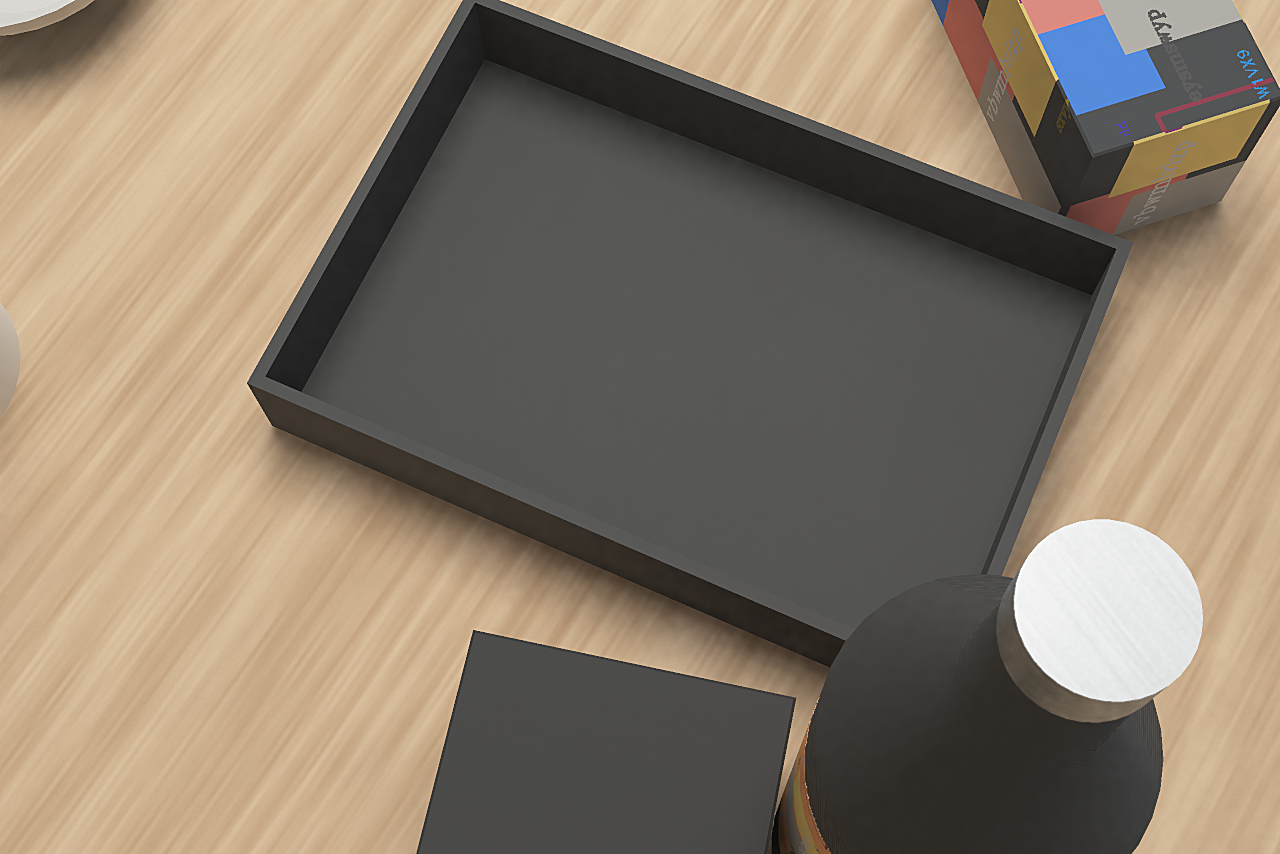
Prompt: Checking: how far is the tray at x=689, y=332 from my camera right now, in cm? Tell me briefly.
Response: 63.1 centimetres, roughly.

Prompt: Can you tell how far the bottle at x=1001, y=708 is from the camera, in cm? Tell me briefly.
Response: Depth: 31.8 centimetres.

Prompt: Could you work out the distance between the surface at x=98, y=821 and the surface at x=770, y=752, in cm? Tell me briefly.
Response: approx 23.1 centimetres

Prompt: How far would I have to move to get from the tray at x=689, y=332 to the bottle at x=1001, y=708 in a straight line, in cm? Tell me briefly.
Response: Around 32.6 centimetres.

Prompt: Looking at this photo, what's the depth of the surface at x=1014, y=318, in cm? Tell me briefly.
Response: Approximately 63.1 centimetres.

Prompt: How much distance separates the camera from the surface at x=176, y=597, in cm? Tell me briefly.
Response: About 60.3 centimetres.

